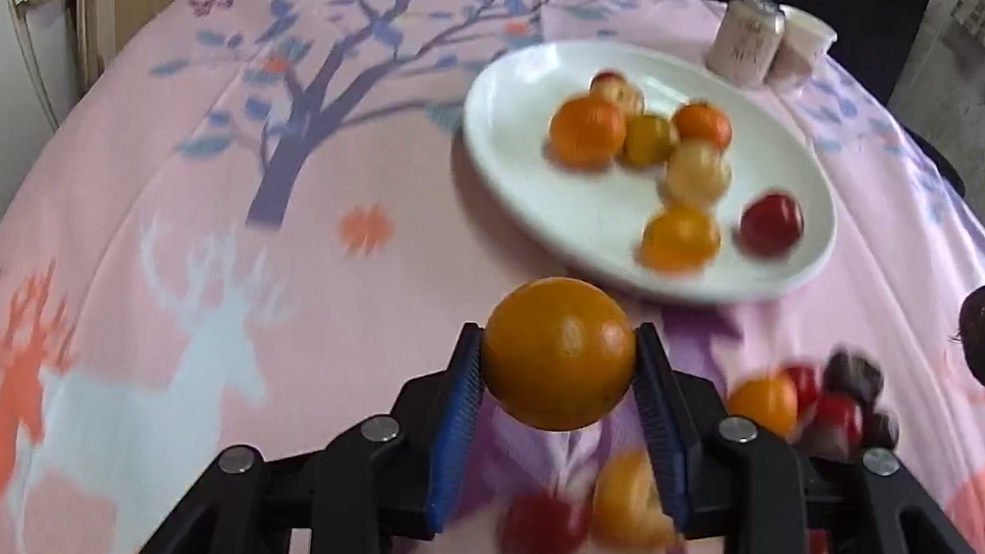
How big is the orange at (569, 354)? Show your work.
Physical size ≈ 3.4 cm
Endpoints: (482, 354), (634, 354)
Size in pixels = 634 - 482 = 152 px
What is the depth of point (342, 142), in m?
0.291
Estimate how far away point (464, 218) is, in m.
0.268
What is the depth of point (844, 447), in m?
0.169
